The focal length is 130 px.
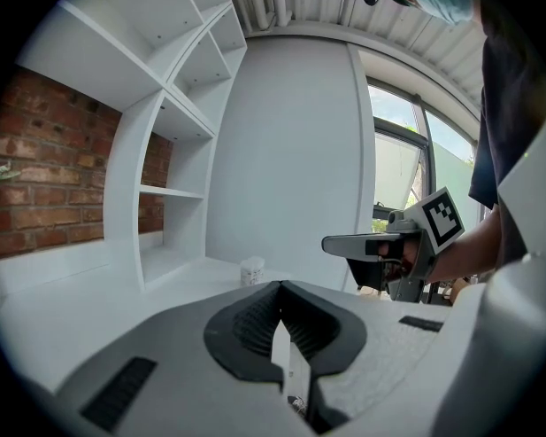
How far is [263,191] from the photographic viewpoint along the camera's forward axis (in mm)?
800

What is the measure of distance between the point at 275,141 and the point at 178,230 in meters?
0.734

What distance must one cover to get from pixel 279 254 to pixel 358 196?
2.028 feet

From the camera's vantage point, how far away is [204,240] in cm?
52.2

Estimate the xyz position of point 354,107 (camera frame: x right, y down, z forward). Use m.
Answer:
(0.570, -0.786, 0.686)

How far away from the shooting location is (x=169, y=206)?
0.513 metres

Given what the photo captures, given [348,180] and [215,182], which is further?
[215,182]

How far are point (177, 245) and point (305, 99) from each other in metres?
1.157

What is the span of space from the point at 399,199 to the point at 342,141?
0.871 m

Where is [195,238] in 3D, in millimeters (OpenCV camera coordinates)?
(-319, 84, 503)

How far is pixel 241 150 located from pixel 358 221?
870mm

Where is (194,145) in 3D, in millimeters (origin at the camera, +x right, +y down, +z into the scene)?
(-333, -304, 477)

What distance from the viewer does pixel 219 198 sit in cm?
83.8

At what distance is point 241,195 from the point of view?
32.23 inches

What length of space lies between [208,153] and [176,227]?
0.339m

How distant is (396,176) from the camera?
0.962 metres

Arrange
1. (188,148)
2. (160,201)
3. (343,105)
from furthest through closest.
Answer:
1. (343,105)
2. (160,201)
3. (188,148)

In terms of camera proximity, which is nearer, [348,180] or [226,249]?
[348,180]

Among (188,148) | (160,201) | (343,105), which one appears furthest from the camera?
(343,105)

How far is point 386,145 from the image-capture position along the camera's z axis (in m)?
0.950

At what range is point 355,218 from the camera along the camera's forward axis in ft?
2.444

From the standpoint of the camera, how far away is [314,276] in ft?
2.607

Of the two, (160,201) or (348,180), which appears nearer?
(160,201)
